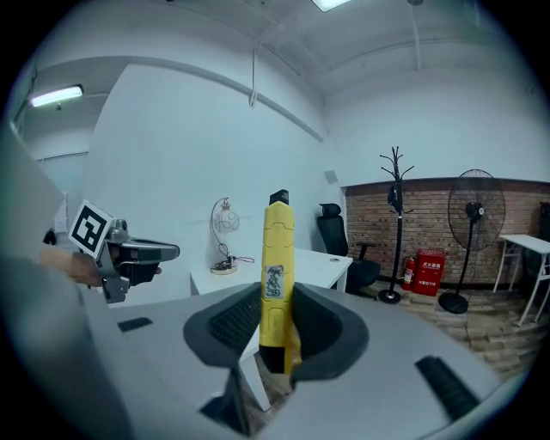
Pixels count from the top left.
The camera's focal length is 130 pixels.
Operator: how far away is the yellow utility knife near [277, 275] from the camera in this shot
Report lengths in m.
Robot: 0.105 m
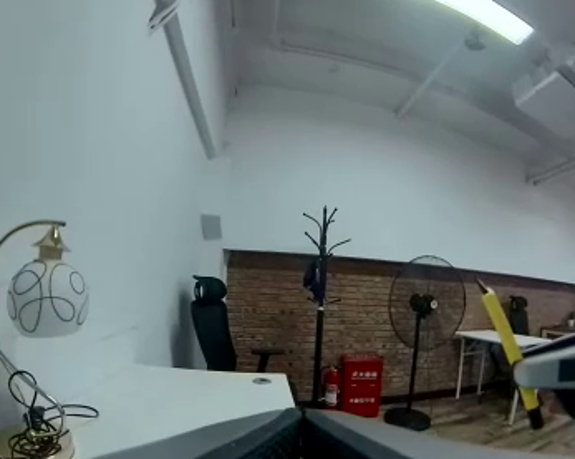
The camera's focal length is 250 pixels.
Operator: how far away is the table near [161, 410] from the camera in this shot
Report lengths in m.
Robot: 0.496 m
